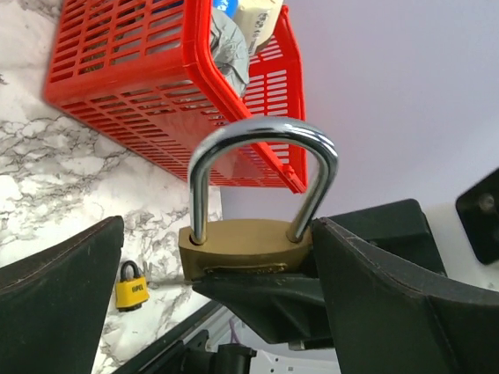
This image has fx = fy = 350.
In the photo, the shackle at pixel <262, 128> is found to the right of the gripper.
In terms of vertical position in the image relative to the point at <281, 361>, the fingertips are further up.
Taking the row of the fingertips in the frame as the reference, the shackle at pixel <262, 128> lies above it.
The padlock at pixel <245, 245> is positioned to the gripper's right.
